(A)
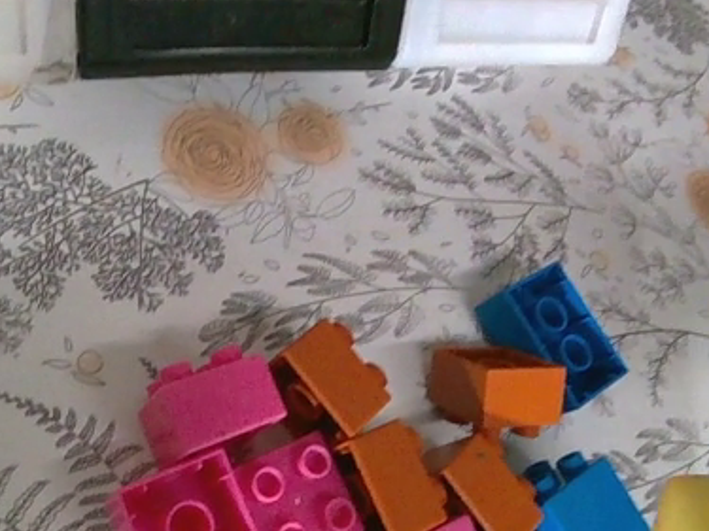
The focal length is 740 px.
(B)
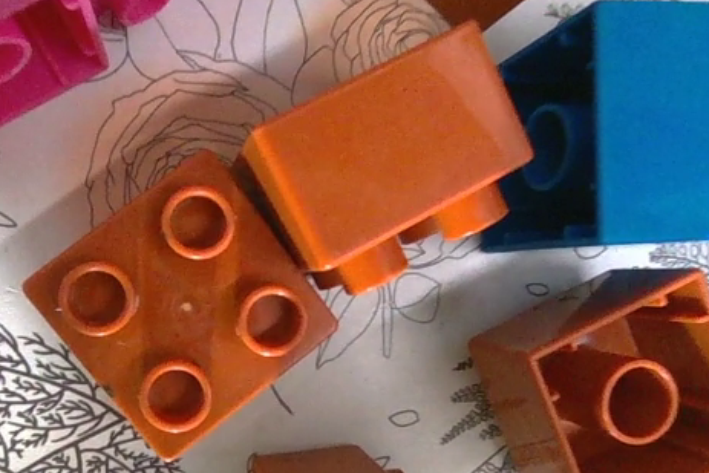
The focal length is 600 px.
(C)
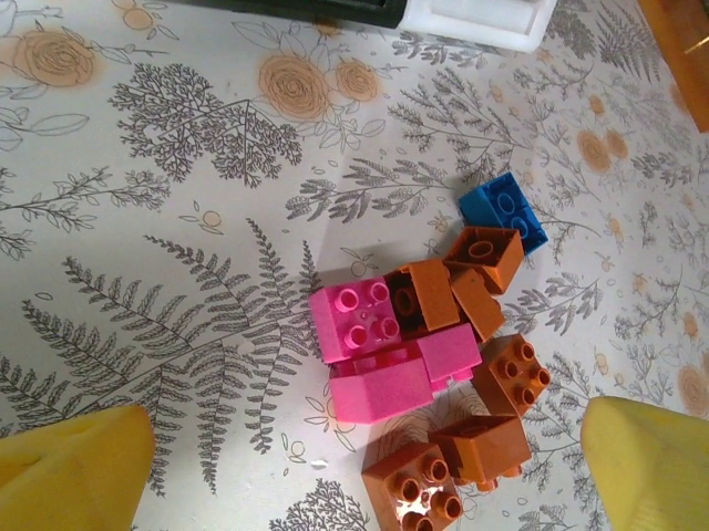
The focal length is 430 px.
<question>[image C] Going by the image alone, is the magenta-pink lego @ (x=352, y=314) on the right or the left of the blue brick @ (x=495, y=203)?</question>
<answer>left</answer>
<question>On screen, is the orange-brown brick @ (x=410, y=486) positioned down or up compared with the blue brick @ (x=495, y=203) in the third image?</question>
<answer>down</answer>
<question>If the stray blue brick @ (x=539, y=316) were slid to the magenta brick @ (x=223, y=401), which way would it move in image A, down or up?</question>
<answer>down</answer>
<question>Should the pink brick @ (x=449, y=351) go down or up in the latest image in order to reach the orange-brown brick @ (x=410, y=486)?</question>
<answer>down</answer>
